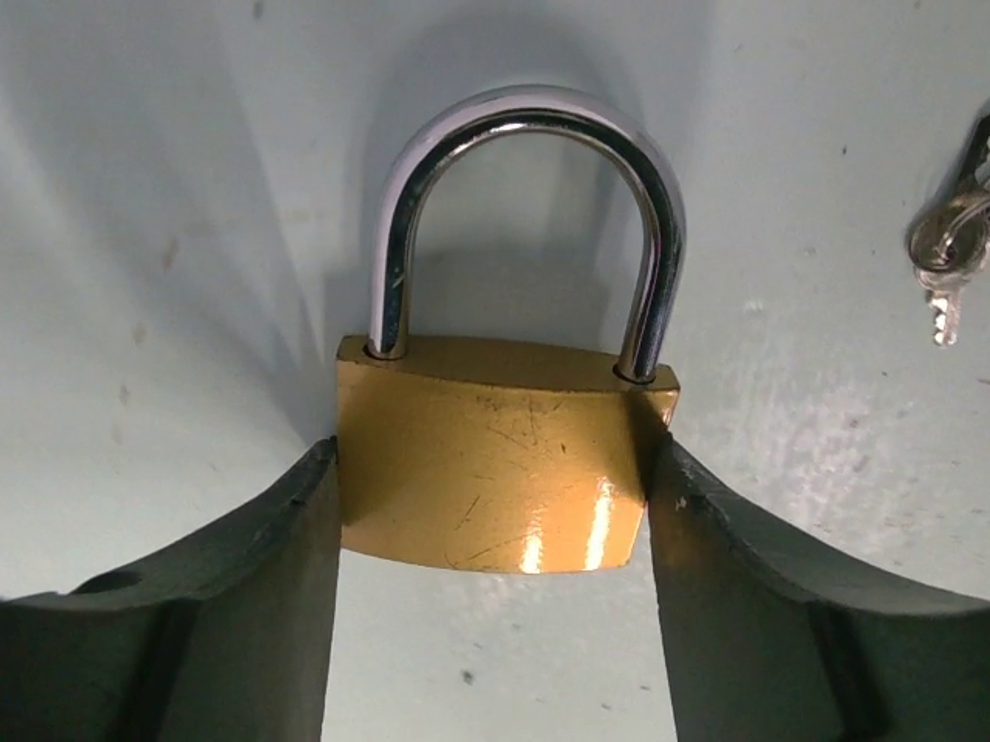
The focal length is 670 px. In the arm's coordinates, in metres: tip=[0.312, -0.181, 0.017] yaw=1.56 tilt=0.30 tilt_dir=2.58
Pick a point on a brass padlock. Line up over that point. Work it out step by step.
Brass padlock: pixel (505, 453)
Spot straight below the gripper: (508, 456)
Error right in the image ≈ -0.003 m
Error up in the image ≈ 0.017 m
Image right, in the arm's axes = (cos(yaw), sin(yaw)) = (cos(1.56), sin(1.56)) = (0.011, 1.000)
Image up, in the arm's axes = (-sin(yaw), cos(yaw)) = (-1.000, 0.011)
Move = error right × image right + error up × image up = -0.003 × (0.011, 1.000) + 0.017 × (-1.000, 0.011) = (-0.017, -0.003) m
New position = tip + move = (0.312, -0.181) + (-0.017, -0.003) = (0.295, -0.184) m
Length of the move = √((-0.017)² + (-0.003)²) = 0.017 m
Lined up already (within 0.02 m)? 0.017 < 0.02, so yes
